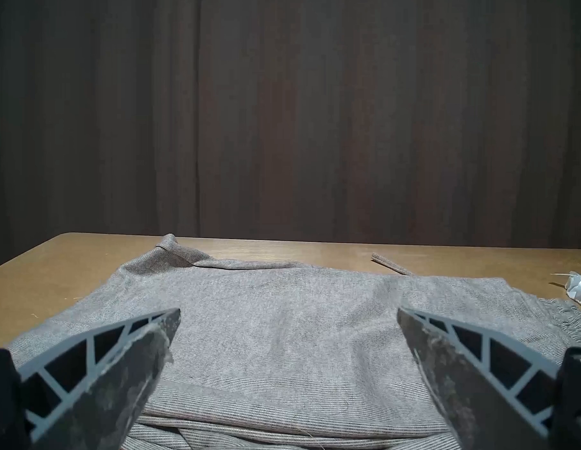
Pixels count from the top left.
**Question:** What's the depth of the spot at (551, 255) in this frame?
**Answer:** The spot at (551, 255) sits about 47.1cm away.

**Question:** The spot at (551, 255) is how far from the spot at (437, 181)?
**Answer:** Around 55.7cm, point to point.

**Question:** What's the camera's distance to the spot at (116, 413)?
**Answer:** Its depth is about 6.9cm.

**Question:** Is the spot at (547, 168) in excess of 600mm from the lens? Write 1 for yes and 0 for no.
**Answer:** 1

